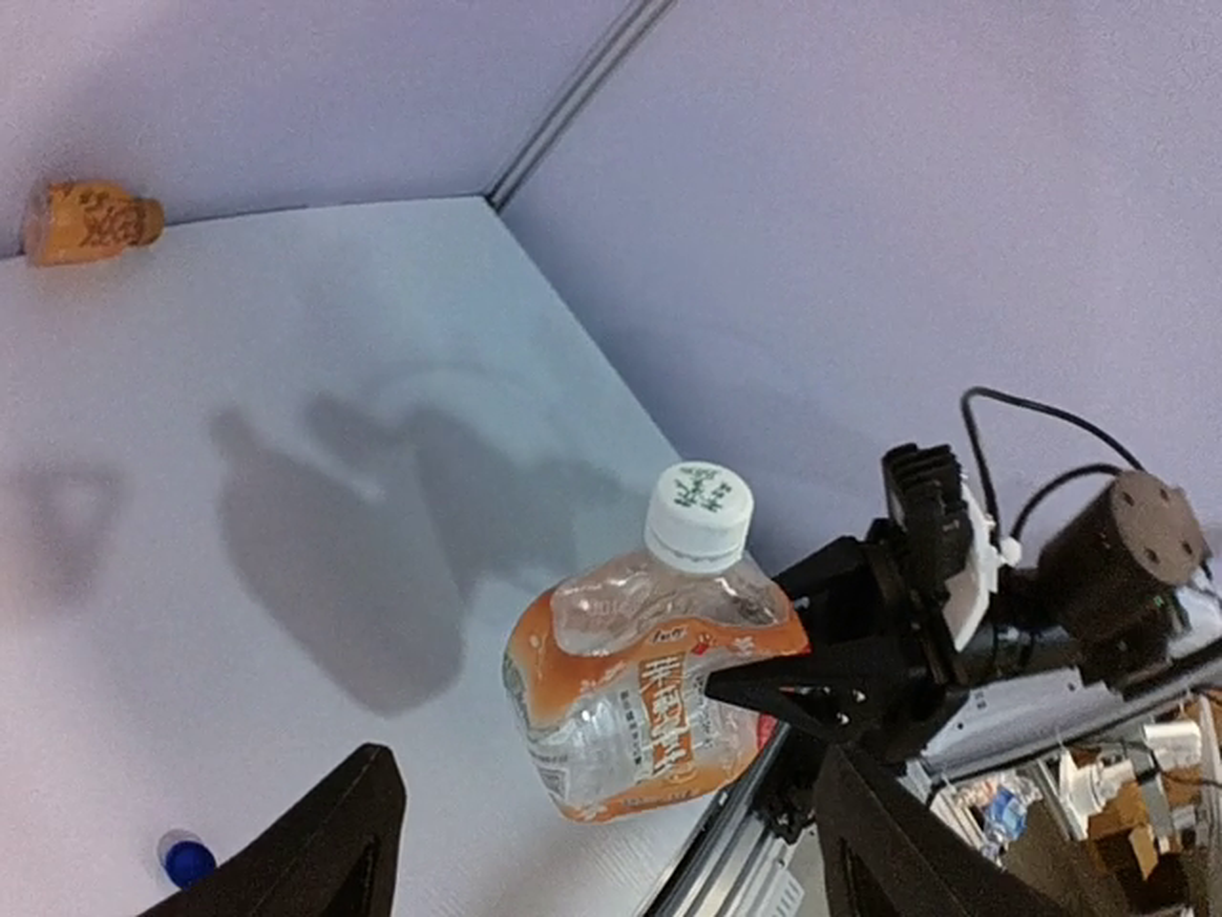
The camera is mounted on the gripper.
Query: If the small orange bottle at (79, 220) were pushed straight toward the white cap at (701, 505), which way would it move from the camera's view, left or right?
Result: right
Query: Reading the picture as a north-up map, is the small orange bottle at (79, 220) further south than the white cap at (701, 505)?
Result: no
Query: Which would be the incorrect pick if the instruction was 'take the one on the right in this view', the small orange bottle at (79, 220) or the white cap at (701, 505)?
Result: the small orange bottle
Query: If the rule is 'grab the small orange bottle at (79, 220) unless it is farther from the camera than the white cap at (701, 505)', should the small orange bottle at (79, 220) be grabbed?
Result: no
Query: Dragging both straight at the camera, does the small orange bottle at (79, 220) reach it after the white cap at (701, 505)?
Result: yes
